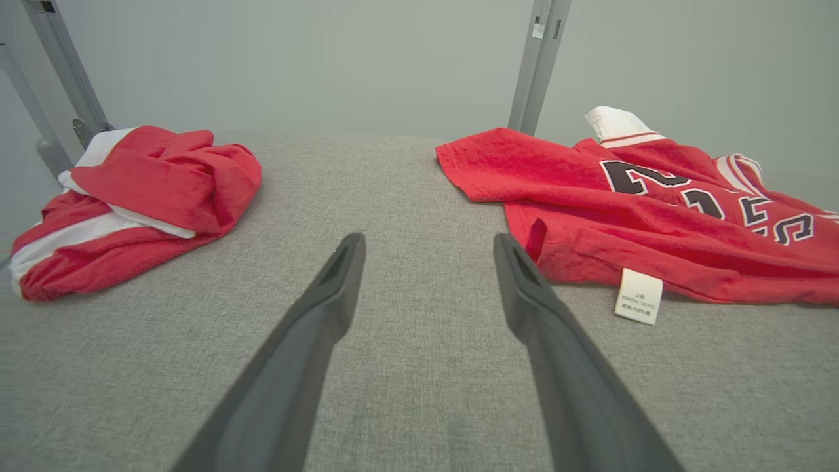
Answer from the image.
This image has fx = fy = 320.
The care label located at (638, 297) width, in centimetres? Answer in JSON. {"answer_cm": 2.7}
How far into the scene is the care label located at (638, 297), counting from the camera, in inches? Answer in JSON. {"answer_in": 8.0}
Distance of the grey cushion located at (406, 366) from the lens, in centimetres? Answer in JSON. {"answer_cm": 17.6}
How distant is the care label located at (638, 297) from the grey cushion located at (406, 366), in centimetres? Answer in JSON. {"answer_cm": 15.5}
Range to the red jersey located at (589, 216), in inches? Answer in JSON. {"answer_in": 10.9}
